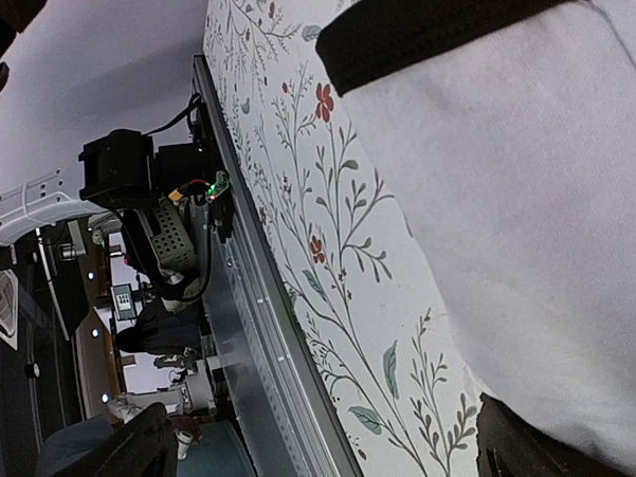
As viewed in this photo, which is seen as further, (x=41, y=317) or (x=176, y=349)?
(x=41, y=317)

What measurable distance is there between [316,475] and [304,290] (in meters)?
0.177

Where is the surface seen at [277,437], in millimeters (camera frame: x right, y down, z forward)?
(-45, 223, 362)

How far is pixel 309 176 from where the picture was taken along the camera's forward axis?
0.616 ft

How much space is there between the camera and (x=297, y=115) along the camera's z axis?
18.9 cm

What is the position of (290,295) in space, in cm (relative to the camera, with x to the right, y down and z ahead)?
(-1.9, 3.9, 24.4)

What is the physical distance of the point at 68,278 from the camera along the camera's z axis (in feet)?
2.637

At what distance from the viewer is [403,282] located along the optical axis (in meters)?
0.130

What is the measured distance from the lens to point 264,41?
22.0 cm

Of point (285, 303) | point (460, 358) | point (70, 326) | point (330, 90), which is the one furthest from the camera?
point (70, 326)

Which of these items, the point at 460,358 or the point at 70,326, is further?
the point at 70,326

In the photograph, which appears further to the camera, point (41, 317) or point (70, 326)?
point (41, 317)

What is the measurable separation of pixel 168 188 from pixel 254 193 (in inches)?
6.15

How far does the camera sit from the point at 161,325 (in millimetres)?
2656

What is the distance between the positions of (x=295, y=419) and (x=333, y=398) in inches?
4.20

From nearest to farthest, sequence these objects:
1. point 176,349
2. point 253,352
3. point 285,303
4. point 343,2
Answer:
point 343,2 < point 285,303 < point 253,352 < point 176,349

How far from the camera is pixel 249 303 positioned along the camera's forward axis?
35.7 cm

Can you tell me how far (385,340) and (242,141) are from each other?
0.719 feet

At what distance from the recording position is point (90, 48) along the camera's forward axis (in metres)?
0.422

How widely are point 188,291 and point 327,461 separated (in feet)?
2.014

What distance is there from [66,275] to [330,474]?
881mm

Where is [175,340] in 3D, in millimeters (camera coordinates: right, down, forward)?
(-1133, 803, 2636)

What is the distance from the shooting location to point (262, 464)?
0.529 meters
